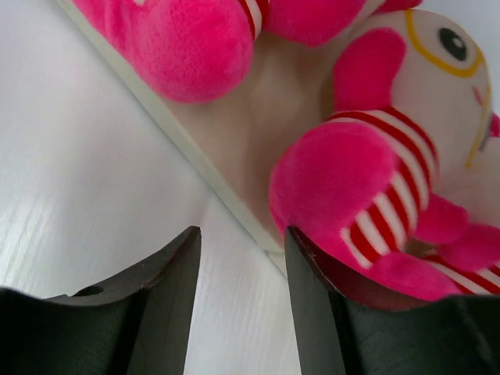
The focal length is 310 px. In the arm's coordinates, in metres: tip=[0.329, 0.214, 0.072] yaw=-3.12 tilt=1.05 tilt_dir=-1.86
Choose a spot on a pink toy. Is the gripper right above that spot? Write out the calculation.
Pink toy: pixel (358, 181)
Spot straight below the gripper: (204, 228)
Offset right in the image ≈ 0.037 m
Offset up in the image ≈ 0.022 m
Image right, in the arm's axes = (cos(yaw), sin(yaw)) = (cos(-3.12), sin(-3.12)) = (-1.000, -0.022)
Image up, in the arm's axes = (-sin(yaw), cos(yaw)) = (0.022, -1.000)
Move = offset right · image right + offset up · image up = 0.037 · (-1.000, -0.022) + 0.022 · (0.022, -1.000) = (-0.037, -0.023) m
New position = tip + move = (0.329, 0.214) + (-0.037, -0.023) = (0.292, 0.191) m
Distance to move = √((-0.037)² + (-0.023)²) = 0.044 m
Lined up (within 0.02 m)? 0.044 ≥ 0.02, so no
